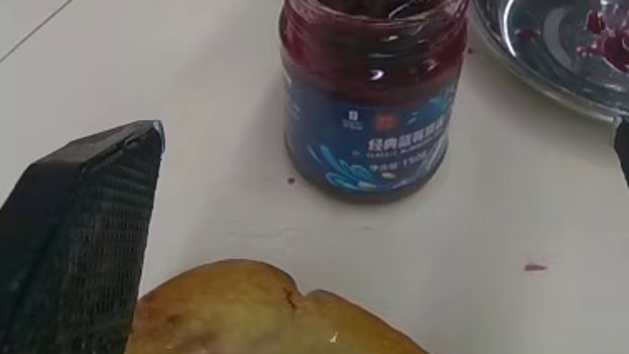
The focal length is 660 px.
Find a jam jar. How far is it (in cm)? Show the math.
Pixel: (371, 59)
Edges: (282, 61), (461, 61)
Apparent size = 461 − 282 = 179 px
Real size ≈ 5.4 cm
Distance from the camera = focal length × real size / apparent size = 660 × 5.4 / 179 = 19.9 cm
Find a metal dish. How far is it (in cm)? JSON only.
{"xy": [626, 17], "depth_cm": 29.7}
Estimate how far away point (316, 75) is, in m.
0.193
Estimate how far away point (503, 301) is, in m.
0.205
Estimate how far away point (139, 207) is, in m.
0.094
